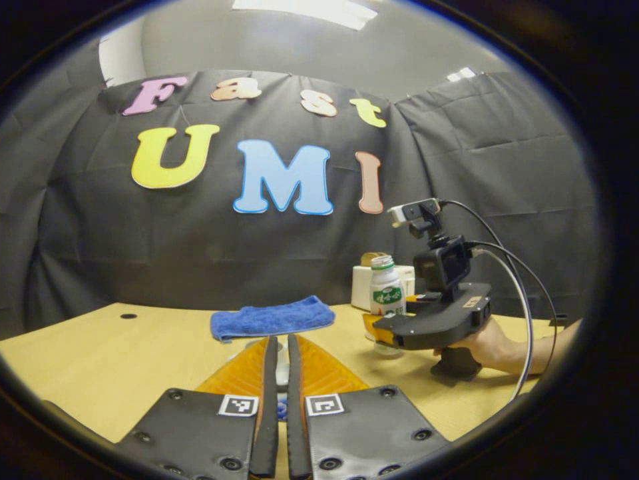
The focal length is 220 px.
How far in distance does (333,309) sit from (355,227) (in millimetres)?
366

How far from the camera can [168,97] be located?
59.2cm

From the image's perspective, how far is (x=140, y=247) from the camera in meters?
0.540

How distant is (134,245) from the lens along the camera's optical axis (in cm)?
53.1

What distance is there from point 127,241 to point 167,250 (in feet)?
0.550

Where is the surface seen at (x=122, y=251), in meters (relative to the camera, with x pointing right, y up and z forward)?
(-0.673, -0.043, 0.508)

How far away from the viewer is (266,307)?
0.639 m

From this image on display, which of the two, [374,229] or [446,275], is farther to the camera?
[374,229]

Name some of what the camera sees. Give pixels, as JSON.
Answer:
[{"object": "water bottle", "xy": [386, 290]}]

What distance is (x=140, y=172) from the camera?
1.749 feet

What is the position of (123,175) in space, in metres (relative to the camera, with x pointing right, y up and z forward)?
(-0.694, 0.281, 0.500)

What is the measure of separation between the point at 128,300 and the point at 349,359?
773 millimetres

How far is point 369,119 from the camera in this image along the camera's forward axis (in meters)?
0.979

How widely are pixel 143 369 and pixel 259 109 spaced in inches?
42.59

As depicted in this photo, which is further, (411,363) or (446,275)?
(411,363)

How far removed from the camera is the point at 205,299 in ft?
2.082

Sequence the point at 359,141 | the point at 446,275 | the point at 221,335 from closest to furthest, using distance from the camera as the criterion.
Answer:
1. the point at 446,275
2. the point at 221,335
3. the point at 359,141

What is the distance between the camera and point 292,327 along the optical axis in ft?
1.692
